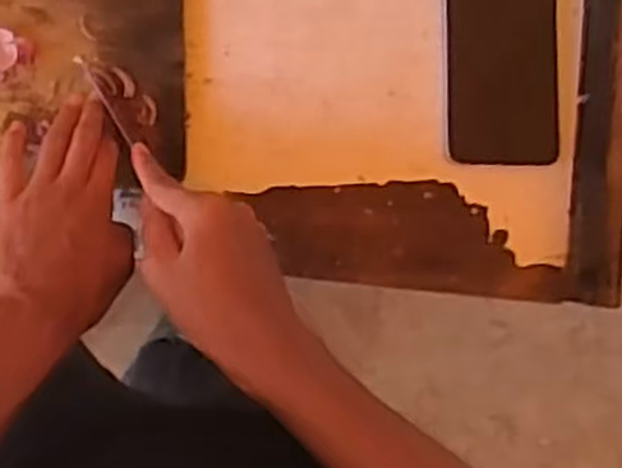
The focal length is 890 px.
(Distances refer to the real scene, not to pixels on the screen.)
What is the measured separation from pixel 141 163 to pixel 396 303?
0.987 m

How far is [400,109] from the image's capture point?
626mm

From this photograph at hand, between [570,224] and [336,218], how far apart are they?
0.523 feet

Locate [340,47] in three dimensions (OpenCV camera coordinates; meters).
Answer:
(0.020, -0.129, 0.622)

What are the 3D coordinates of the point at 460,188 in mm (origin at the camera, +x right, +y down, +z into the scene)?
(101, -32, 639)

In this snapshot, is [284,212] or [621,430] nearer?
[284,212]

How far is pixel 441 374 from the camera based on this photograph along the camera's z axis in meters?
1.517

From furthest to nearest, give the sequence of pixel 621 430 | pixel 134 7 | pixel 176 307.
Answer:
pixel 621 430, pixel 134 7, pixel 176 307

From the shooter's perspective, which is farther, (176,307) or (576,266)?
(576,266)

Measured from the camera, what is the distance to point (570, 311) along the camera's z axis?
1.499 m

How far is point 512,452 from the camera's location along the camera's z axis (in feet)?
4.866

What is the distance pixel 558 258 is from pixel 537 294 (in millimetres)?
29

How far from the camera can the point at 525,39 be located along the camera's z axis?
0.634 meters

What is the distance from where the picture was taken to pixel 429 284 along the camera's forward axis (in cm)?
63.3

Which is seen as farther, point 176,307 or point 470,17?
point 470,17

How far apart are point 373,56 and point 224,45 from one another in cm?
10.4

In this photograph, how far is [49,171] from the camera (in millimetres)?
524

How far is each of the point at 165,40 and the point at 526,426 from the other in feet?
3.476

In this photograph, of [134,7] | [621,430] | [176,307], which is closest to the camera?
[176,307]

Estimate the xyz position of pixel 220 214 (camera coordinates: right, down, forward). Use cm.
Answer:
(-5.2, -1.1, 50.6)

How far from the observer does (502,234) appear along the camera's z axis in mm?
643

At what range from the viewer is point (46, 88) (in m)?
0.576

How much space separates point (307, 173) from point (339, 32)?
0.101 meters
